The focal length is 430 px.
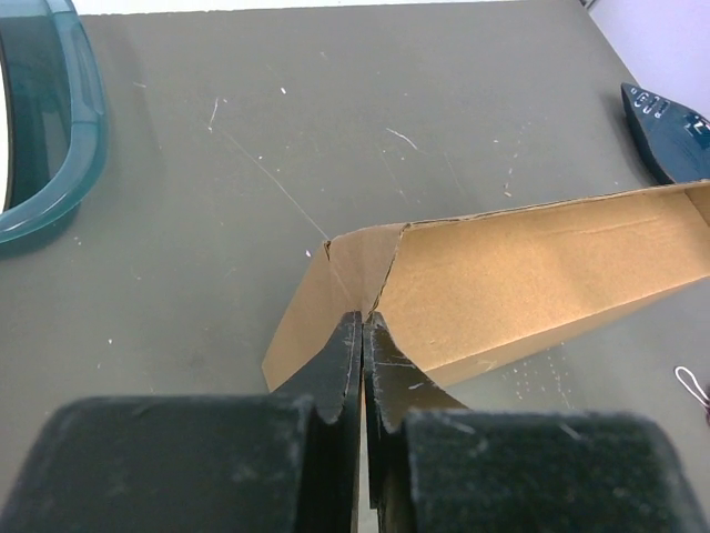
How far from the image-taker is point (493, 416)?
33 millimetres

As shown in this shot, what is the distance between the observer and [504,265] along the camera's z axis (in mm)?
207

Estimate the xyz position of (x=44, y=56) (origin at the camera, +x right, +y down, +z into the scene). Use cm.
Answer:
(-28.6, -19.1, 38.9)

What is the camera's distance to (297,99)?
1.489 ft

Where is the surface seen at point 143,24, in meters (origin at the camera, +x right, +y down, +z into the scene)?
(-0.221, -0.246, 0.436)

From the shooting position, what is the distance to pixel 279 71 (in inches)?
18.14

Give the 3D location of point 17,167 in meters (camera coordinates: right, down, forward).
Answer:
(-0.276, -0.080, 0.345)

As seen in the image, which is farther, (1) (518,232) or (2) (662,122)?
(2) (662,122)

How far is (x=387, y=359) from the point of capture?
10.1 cm

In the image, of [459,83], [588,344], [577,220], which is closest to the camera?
[577,220]

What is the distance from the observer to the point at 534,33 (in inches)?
24.56

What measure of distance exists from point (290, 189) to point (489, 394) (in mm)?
262

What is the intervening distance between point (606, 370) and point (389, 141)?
32.3 cm

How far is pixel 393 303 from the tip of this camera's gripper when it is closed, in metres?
0.033

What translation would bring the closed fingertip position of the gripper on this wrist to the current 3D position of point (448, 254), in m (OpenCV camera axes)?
(0.039, -0.025, 0.050)

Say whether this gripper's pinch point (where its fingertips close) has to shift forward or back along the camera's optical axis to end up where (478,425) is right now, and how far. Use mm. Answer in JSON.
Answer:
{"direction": "back", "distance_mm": 117}

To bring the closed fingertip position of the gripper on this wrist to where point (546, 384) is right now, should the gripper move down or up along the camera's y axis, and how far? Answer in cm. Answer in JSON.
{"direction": "down", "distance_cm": 9.1}

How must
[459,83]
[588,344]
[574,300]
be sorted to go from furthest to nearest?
[459,83]
[588,344]
[574,300]

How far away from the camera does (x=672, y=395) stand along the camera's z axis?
0.442 m

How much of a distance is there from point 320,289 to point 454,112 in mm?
402

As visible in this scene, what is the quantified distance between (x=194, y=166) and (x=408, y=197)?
0.208 m

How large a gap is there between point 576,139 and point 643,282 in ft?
1.267

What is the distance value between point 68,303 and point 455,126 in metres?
0.422

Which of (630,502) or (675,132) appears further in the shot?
(675,132)

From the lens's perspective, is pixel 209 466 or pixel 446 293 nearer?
pixel 209 466

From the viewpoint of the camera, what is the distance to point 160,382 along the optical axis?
0.316 m

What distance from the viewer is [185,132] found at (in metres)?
0.401
